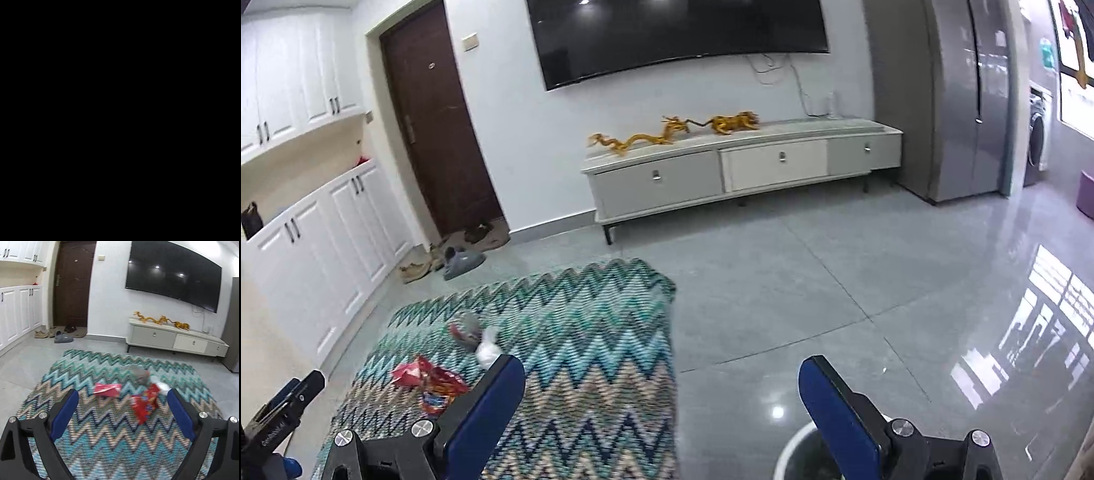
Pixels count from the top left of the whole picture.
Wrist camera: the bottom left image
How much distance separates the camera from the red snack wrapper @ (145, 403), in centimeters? Approximately 25.3cm.
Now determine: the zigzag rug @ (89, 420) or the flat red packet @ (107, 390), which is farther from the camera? The flat red packet, I'd say.
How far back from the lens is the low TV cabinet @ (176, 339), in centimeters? 154.6cm.
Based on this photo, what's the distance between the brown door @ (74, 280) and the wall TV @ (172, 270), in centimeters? Around 176.7cm.
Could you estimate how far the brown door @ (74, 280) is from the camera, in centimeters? Looks like 189.7cm.
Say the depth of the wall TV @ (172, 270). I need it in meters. 1.282m.
